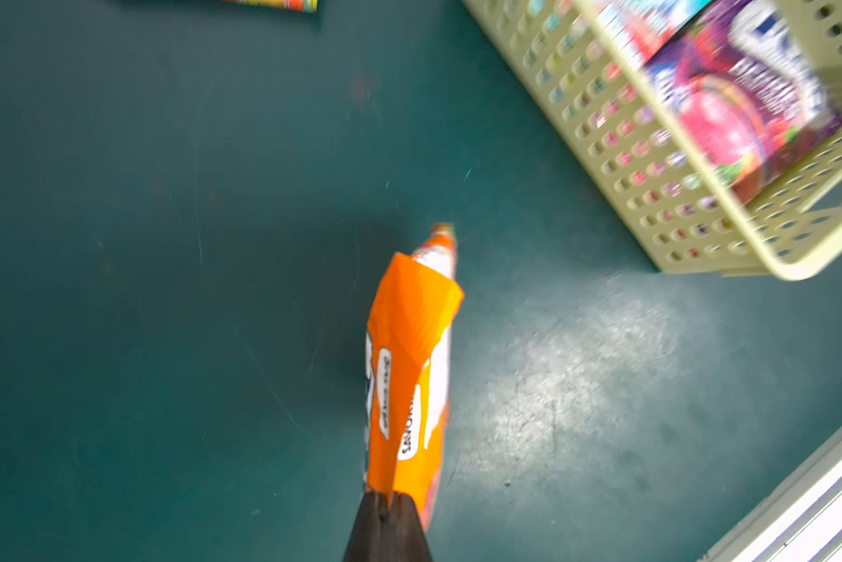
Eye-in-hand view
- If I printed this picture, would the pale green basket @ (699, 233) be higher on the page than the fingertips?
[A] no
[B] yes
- B
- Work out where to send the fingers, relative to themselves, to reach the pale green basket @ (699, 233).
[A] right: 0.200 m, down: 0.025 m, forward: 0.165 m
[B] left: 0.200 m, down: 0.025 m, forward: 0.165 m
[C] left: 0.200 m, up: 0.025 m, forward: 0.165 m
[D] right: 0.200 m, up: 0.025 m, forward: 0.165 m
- D
